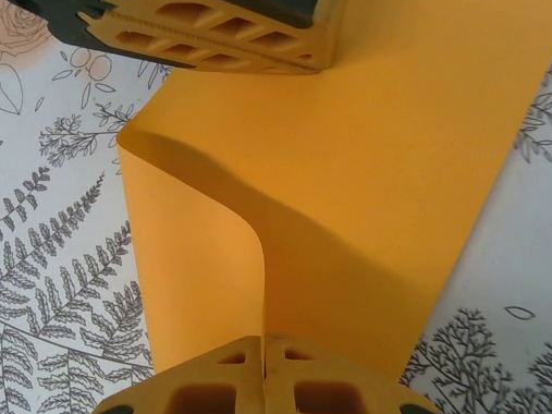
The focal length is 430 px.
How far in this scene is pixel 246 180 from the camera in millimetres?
118

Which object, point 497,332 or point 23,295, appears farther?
point 23,295

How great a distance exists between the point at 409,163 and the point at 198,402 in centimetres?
7.3

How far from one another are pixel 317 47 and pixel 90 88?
0.282 ft

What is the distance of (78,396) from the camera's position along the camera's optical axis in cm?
11.7

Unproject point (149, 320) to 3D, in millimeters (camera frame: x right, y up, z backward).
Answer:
(-34, -30, -114)

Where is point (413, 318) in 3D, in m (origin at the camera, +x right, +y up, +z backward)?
(0.032, -0.026, -0.101)

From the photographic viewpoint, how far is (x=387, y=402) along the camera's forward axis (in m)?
0.07

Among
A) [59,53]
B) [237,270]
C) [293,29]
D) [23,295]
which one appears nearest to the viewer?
[293,29]

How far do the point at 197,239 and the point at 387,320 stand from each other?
0.169 ft

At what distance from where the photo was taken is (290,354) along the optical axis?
83 mm

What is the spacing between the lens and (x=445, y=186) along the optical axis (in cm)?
10.5

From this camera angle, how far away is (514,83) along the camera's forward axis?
0.11 meters

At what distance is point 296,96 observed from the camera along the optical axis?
0.388ft

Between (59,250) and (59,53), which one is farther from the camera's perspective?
(59,53)

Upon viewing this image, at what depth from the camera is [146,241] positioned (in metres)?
0.12

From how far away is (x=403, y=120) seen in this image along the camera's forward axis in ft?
0.36

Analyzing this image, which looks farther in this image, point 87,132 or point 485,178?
point 87,132

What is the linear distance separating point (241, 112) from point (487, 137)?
6.4 centimetres

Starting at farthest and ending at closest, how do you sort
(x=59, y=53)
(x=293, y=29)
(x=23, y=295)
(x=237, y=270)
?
(x=59, y=53) → (x=23, y=295) → (x=237, y=270) → (x=293, y=29)

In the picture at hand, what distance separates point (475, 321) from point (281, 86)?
7.7 centimetres

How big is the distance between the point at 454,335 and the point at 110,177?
0.10 m

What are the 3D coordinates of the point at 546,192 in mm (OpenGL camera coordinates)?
(63, 3, -101)
